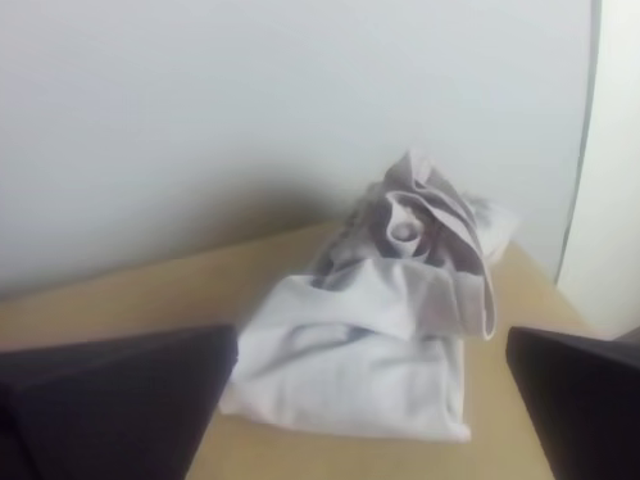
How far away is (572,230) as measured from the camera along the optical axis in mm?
786

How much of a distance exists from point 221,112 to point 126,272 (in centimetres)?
23.1

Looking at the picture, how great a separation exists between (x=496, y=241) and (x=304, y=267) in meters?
0.19

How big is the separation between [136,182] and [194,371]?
0.54 m

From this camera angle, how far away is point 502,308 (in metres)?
0.36

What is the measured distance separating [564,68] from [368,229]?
50.0cm

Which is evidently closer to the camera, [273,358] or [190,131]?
[273,358]

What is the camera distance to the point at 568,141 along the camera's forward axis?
660 mm

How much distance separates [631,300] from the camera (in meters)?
0.99

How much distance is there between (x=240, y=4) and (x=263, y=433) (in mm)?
453

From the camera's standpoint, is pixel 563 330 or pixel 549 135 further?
pixel 549 135

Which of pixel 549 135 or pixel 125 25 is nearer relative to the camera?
pixel 125 25

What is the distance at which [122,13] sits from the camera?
43.9 cm

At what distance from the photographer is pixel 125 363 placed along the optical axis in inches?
2.61

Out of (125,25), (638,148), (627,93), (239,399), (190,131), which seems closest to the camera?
(239,399)

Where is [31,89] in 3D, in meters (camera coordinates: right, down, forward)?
(-0.381, -0.187, 0.458)

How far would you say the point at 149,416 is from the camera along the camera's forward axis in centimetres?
7.2

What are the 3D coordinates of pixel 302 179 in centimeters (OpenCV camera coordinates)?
(-2.6, -8.5, 61.4)

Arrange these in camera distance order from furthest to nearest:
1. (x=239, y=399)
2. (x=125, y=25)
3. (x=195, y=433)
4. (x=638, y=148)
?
(x=638, y=148) > (x=125, y=25) > (x=239, y=399) > (x=195, y=433)

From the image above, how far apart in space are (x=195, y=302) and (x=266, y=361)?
184 mm

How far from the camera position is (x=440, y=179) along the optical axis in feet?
1.17

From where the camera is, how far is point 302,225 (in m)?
0.66

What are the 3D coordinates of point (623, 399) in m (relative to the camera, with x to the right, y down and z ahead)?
(0.049, 0.027, 0.056)
